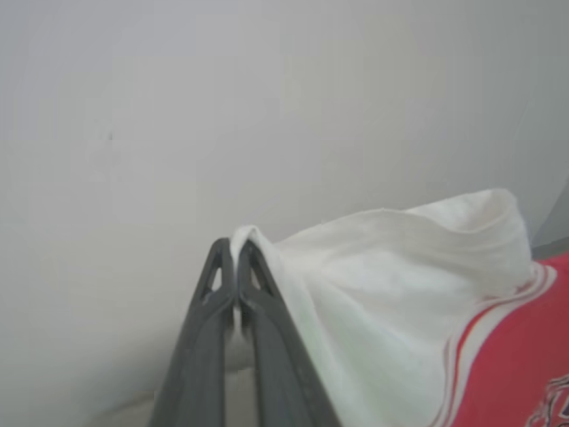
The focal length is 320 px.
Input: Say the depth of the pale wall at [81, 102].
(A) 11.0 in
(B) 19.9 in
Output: (A) 11.0 in
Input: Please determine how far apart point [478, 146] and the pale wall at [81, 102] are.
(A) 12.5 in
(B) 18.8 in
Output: (B) 18.8 in
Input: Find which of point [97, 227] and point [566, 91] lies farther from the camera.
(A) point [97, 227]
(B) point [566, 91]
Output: (B) point [566, 91]
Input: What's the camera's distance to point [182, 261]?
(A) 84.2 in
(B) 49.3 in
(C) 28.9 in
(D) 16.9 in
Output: (D) 16.9 in
